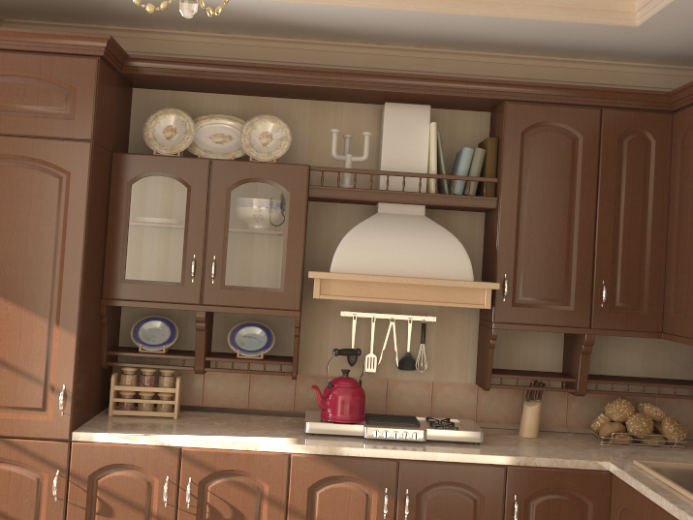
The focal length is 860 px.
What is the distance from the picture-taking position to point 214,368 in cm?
358

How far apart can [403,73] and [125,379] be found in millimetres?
1791

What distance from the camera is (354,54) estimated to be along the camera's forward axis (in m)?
3.81

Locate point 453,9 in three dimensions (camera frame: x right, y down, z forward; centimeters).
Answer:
(41, -96, 326)

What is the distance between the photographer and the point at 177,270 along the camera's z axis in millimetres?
3503

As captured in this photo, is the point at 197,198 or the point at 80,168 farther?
the point at 197,198

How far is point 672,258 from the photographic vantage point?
352 centimetres

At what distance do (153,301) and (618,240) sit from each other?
1931mm

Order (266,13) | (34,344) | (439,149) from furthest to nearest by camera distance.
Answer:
(439,149) → (266,13) → (34,344)

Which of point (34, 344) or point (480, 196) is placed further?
point (480, 196)

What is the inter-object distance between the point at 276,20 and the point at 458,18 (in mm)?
749

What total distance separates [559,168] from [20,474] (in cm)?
242

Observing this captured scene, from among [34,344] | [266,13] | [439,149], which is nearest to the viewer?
[34,344]

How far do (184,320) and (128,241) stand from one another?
49 centimetres

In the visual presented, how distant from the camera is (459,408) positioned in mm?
3832

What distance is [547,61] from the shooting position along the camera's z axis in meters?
3.84

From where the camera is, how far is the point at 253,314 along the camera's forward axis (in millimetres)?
3504

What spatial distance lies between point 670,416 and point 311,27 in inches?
87.6

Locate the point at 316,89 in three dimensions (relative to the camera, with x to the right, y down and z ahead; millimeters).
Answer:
(-126, -715, 3581)

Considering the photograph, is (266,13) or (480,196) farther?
(480,196)

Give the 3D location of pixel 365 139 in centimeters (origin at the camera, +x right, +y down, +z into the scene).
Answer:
(8, -51, 364)

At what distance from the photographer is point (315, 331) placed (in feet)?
12.5

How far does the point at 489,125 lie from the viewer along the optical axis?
3851mm
